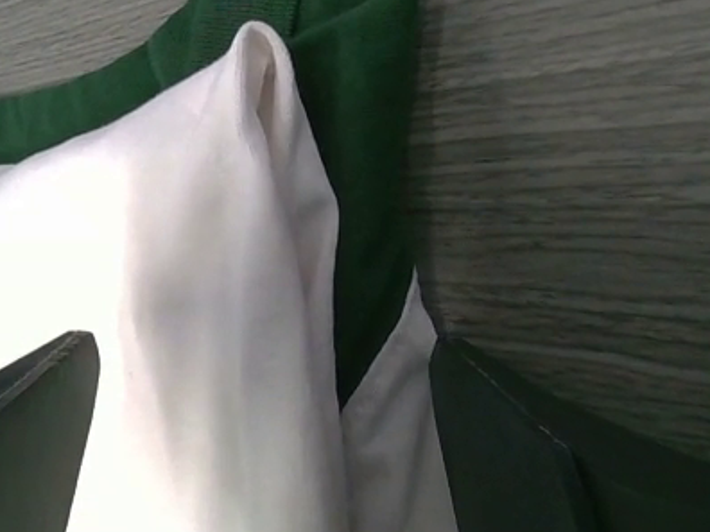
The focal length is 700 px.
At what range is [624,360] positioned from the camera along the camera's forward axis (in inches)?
5.39

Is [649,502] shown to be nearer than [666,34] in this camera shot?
Yes

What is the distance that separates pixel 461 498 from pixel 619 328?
0.142ft

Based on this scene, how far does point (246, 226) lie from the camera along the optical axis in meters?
0.136

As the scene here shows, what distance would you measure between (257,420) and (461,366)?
0.132 ft

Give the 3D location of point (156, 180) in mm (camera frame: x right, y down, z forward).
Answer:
(-42, -18, 146)

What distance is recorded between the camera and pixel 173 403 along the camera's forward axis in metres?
0.146

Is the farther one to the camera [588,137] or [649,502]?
[588,137]

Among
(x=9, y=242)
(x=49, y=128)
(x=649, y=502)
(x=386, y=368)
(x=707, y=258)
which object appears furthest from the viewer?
(x=49, y=128)

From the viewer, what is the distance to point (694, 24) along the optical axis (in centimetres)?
12.8

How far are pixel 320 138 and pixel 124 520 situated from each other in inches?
4.06

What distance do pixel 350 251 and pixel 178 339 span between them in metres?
0.041

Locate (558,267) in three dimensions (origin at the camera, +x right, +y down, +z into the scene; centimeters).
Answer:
(3.9, 0.0, 14.2)

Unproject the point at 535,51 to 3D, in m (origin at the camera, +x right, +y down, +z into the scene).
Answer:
(0.035, -0.042, 0.142)

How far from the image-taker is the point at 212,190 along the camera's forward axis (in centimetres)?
14.0

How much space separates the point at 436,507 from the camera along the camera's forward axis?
15.0 cm

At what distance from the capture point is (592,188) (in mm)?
138

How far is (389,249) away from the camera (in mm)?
150

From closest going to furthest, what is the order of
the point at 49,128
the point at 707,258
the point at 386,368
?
1. the point at 707,258
2. the point at 386,368
3. the point at 49,128

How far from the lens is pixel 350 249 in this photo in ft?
0.483

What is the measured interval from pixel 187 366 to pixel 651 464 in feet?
0.299

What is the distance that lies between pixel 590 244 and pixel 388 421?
0.054 m

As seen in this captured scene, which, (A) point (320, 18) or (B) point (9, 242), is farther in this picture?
(B) point (9, 242)
